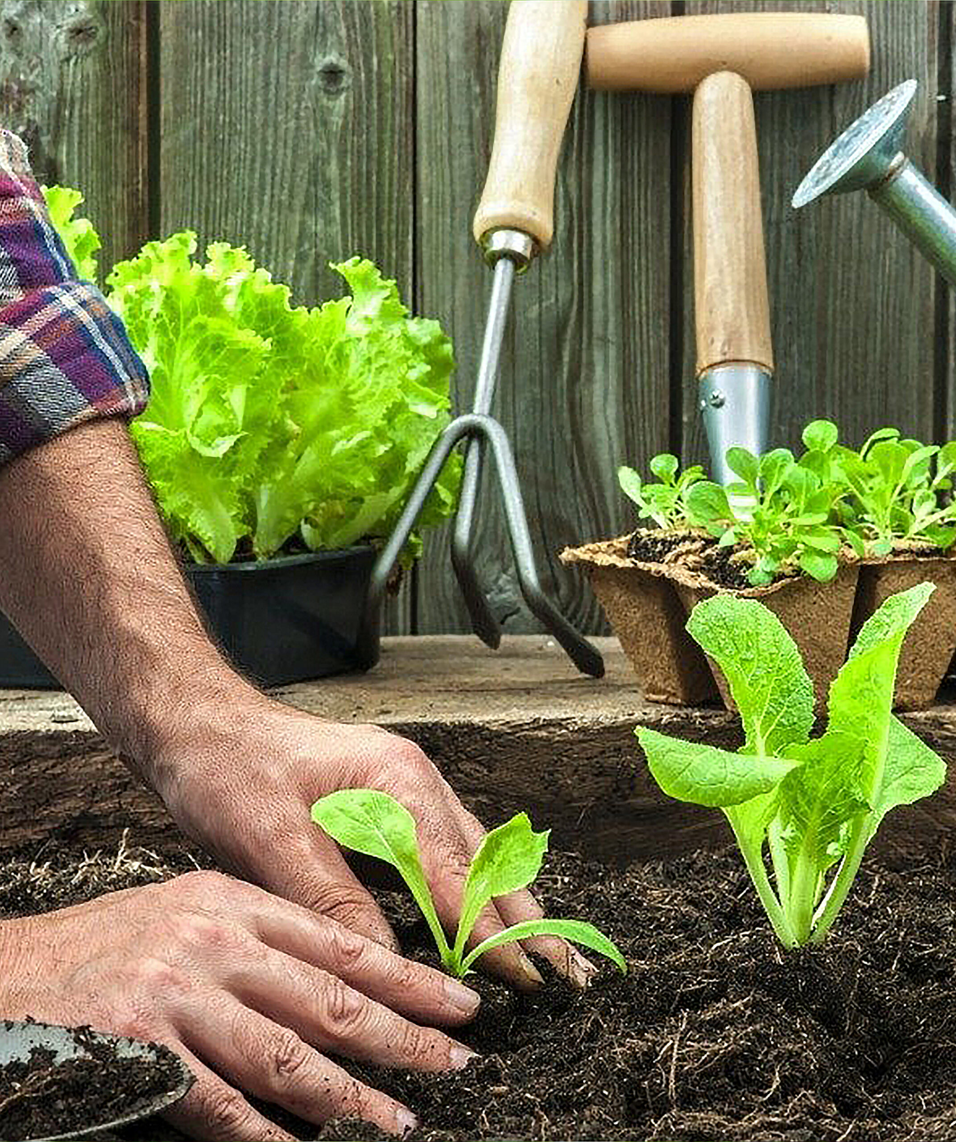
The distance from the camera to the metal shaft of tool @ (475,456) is 105.0 centimeters.
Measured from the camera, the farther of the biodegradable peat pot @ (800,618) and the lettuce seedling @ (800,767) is the biodegradable peat pot.
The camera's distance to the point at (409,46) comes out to 115.8 centimeters.
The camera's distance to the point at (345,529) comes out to 106.5 centimeters.
